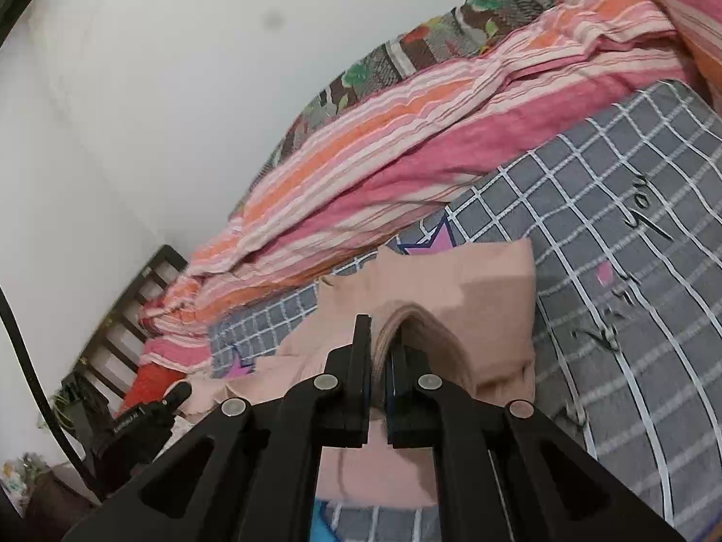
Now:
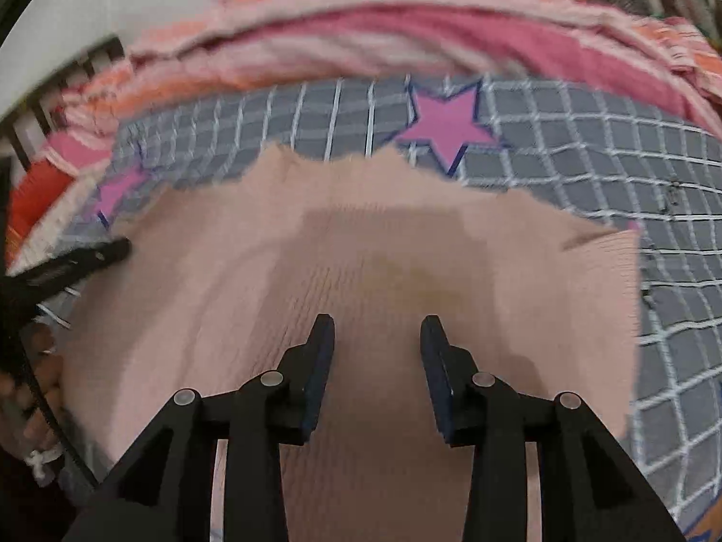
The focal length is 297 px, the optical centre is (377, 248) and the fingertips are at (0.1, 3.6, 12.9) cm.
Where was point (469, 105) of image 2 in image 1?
[446, 239]
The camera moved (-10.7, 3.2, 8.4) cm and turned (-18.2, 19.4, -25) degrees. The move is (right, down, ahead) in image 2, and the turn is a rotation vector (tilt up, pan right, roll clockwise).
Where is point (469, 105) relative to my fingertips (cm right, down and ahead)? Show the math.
Same point in image 1: (446, 239)
Lens distortion: too large to triangulate
Depth ~ 26.9 cm
Right of the camera ~ 9.4 cm
Down from the camera ~ -14.6 cm
Offset = (right, down, depth) - fingertips = (9.4, -14.6, 26.9) - (0.1, 3.6, 12.9) = (9.3, -18.2, 14.0) cm
Would the fingertips close on that exact spot? no
